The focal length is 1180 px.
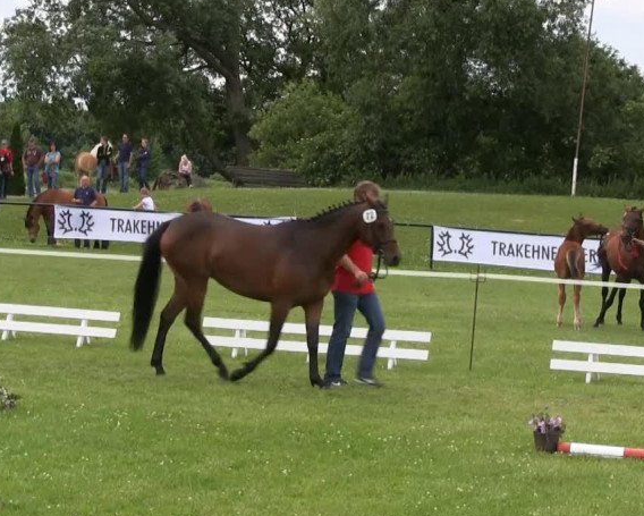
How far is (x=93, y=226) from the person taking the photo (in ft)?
90.2

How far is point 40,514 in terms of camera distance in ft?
23.7

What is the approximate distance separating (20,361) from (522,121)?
119ft

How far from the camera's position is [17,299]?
62.3 feet

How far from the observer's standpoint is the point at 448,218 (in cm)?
3408

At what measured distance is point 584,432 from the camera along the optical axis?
9.94 m

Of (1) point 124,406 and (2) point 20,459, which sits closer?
(2) point 20,459

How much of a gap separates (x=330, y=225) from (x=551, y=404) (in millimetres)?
2797

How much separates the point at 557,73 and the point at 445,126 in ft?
15.6

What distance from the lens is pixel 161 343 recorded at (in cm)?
1253

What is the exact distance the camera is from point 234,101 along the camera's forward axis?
2351 inches

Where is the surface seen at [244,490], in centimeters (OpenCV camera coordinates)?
(-51, 154, 783)

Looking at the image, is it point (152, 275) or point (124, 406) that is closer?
point (124, 406)

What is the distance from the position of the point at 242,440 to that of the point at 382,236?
315 centimetres

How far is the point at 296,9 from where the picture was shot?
201 feet

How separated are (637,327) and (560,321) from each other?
1.45 metres

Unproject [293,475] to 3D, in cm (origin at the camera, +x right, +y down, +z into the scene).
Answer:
(-20, 151, 820)

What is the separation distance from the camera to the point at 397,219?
33.3m

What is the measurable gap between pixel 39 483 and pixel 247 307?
466 inches

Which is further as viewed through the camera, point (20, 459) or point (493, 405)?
point (493, 405)

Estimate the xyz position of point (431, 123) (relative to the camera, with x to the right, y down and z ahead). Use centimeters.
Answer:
(420, -518, 4530)

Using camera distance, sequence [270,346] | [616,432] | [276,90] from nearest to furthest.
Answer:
[616,432] < [270,346] < [276,90]

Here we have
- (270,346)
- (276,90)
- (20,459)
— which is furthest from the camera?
(276,90)
